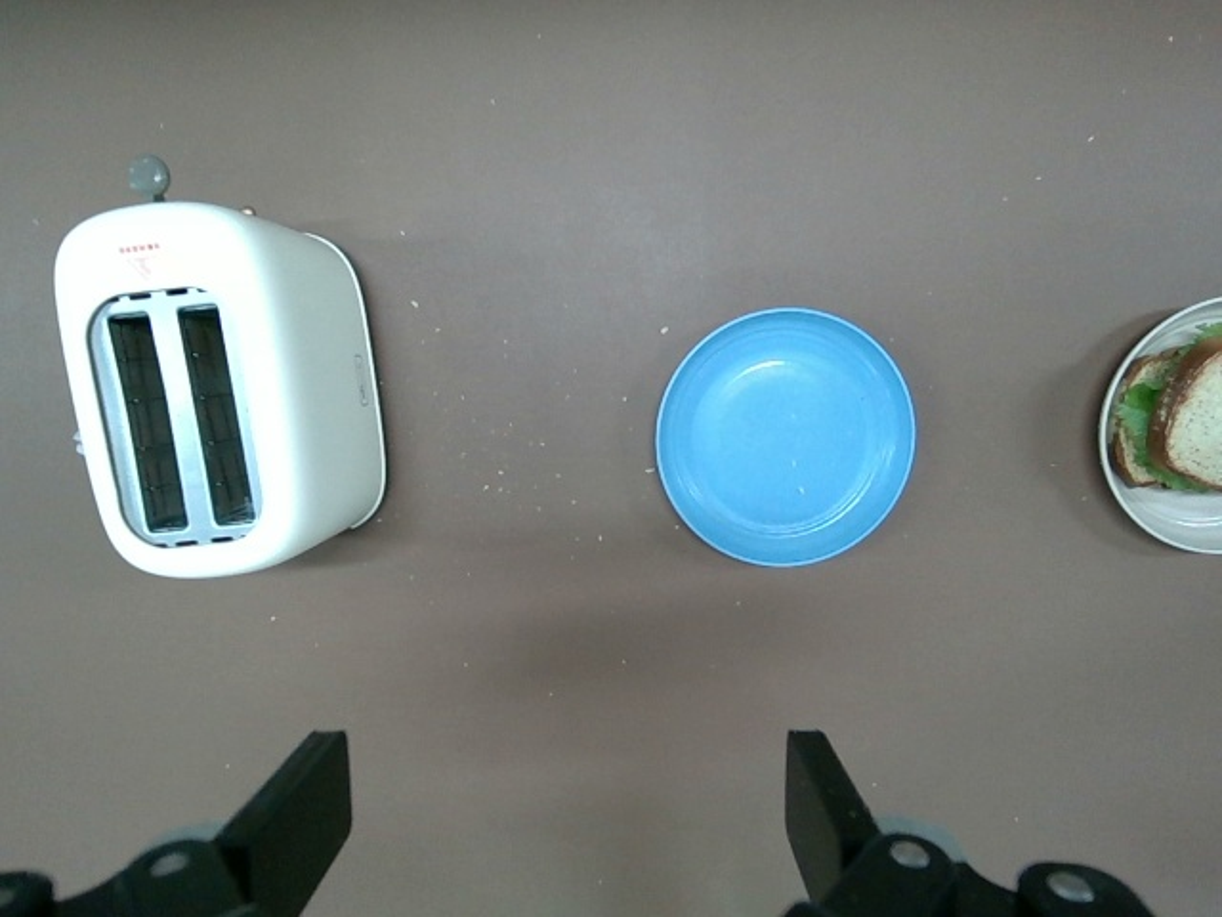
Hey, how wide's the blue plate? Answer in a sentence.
The blue plate has a width of 19.6 centimetres.
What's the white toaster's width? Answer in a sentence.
The white toaster measures 18.8 centimetres across.
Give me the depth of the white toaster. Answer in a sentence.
The distance between the lens and the white toaster is 45.5 centimetres.
